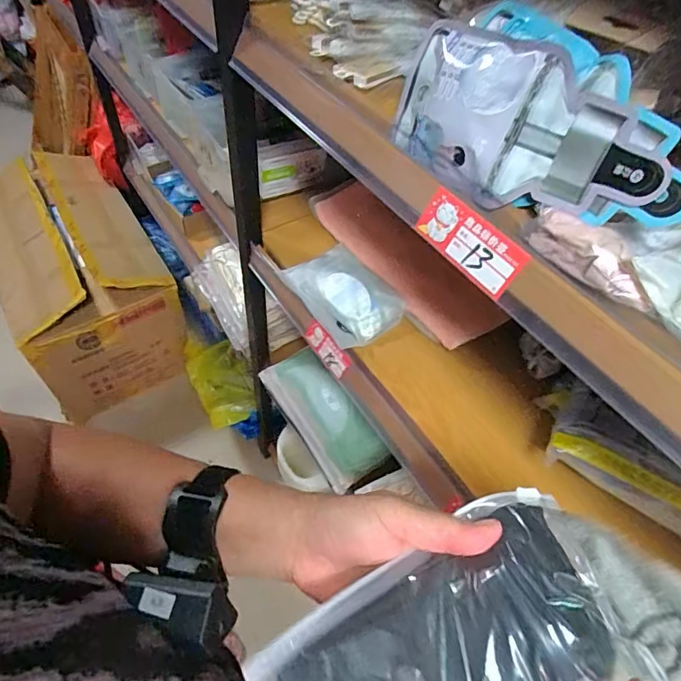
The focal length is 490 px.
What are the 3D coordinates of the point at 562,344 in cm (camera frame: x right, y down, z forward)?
(14.5, 0.2, 32.8)

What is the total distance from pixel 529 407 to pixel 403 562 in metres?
0.390

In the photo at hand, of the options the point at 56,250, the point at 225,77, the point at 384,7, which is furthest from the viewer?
the point at 56,250

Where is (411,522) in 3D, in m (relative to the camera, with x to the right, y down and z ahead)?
(0.038, 0.098, 0.275)

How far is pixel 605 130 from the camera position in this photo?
0.957 ft

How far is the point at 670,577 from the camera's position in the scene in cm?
26.6

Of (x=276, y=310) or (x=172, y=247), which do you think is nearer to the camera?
(x=276, y=310)

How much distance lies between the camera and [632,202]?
291 mm

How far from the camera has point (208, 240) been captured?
4.094 ft

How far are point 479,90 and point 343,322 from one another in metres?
0.390

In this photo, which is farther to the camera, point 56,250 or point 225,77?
point 56,250

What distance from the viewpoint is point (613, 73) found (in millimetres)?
291

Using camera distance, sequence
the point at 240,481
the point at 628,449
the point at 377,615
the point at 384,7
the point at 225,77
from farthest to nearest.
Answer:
the point at 225,77, the point at 628,449, the point at 384,7, the point at 240,481, the point at 377,615

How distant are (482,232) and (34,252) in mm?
1401

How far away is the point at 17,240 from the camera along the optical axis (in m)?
1.339

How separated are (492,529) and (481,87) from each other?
277 mm

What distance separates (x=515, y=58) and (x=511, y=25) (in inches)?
1.89

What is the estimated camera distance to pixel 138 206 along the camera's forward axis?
5.158 feet

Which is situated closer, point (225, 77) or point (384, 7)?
point (384, 7)

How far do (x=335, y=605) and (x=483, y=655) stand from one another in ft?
0.248

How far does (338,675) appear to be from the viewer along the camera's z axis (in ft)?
0.774

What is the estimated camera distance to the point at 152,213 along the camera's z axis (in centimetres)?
154.6

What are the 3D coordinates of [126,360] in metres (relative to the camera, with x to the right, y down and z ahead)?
(-0.608, 0.055, 1.368)
